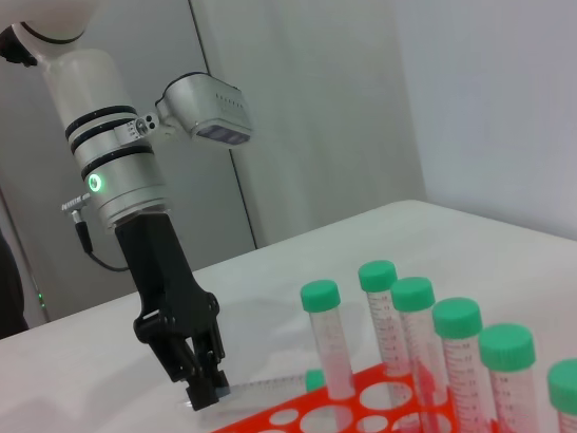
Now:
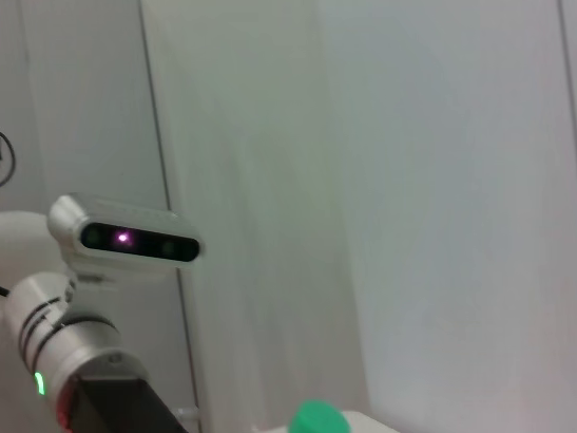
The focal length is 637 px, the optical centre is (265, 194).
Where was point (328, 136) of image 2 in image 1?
out of view
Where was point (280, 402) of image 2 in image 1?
[334, 214]
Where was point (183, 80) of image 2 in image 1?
out of view
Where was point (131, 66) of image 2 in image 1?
out of view
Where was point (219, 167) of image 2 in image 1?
out of view
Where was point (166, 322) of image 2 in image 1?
[213, 156]
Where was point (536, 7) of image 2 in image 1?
out of view
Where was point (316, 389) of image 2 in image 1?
[369, 195]
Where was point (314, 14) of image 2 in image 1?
out of view
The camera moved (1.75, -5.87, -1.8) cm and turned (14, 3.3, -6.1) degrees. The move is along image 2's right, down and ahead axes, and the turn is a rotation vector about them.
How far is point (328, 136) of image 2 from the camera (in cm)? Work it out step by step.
Match in image 1: out of view, so can't triangulate
Depth ≈ 121.0 cm
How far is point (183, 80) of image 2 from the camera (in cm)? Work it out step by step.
Match in image 1: out of view, so can't triangulate
Depth ≈ 182.1 cm
